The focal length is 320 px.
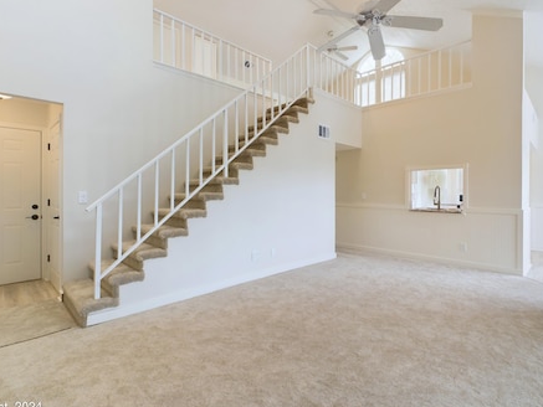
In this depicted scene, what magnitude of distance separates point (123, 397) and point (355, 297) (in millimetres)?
2441

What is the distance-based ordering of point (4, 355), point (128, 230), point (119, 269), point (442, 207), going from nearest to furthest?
1. point (4, 355)
2. point (119, 269)
3. point (128, 230)
4. point (442, 207)

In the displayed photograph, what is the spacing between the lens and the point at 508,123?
14.7ft

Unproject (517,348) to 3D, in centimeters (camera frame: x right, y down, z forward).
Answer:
(185, 109, 226)

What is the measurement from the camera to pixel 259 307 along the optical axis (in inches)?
129

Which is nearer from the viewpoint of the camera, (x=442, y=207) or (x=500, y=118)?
(x=500, y=118)

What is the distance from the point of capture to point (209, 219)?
12.5 feet

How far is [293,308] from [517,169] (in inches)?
154

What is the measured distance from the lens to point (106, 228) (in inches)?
150

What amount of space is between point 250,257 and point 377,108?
12.9 ft

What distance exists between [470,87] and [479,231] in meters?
2.30

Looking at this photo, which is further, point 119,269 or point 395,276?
point 395,276

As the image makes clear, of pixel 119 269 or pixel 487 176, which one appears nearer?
pixel 119 269

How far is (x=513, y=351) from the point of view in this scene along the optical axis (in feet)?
7.25

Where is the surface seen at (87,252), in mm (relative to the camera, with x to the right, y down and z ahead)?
(-2017, 544, 3668)

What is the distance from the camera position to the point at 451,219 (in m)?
5.11

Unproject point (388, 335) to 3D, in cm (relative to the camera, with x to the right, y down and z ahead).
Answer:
(95, 107, 252)

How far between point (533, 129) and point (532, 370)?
565 cm

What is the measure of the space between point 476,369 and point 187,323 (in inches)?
89.1

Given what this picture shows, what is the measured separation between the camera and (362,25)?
3652 millimetres

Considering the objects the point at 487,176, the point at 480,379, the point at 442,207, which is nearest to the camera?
the point at 480,379

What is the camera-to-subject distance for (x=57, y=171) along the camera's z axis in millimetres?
3947

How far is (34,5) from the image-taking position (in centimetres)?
330
